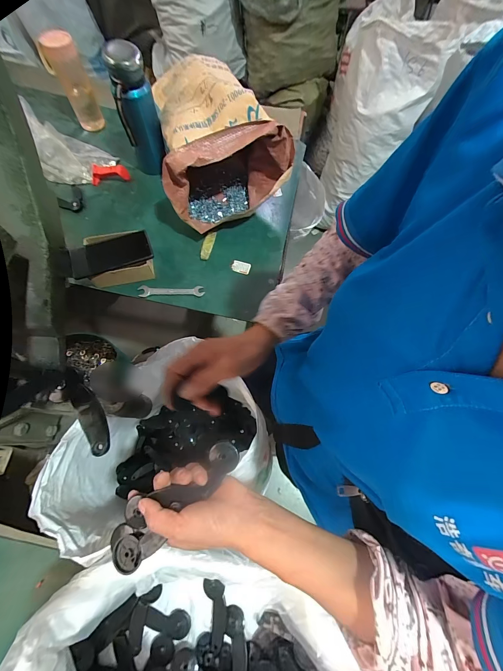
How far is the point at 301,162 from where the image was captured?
768 mm

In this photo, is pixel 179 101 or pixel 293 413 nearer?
pixel 293 413

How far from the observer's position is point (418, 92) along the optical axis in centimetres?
88.3

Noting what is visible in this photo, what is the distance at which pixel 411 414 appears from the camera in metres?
0.190

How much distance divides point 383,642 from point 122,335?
1.184m

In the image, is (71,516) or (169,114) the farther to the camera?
(169,114)

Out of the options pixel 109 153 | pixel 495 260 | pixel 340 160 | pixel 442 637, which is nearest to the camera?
pixel 495 260

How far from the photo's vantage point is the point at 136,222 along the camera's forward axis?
63.0 centimetres

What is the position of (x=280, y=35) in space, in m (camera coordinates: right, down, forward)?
(0.116, -1.196, 1.104)

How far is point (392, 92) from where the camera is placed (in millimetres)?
947

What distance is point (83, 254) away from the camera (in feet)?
1.694

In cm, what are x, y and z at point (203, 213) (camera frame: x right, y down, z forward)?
(-11.5, -29.3, 66.4)

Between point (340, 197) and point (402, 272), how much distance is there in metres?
1.514

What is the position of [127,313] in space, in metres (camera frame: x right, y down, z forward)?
(-0.538, -0.094, 1.198)

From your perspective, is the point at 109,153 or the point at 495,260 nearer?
the point at 495,260

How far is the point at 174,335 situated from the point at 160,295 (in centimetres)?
75.6

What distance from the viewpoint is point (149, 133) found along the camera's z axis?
0.594 meters

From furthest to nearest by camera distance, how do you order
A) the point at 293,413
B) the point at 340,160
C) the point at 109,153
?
1. the point at 340,160
2. the point at 109,153
3. the point at 293,413

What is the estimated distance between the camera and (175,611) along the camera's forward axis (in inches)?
15.98

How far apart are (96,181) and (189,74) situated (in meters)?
0.297

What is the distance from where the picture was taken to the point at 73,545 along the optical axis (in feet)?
1.291

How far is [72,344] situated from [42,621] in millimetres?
334

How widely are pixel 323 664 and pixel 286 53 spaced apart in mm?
1848
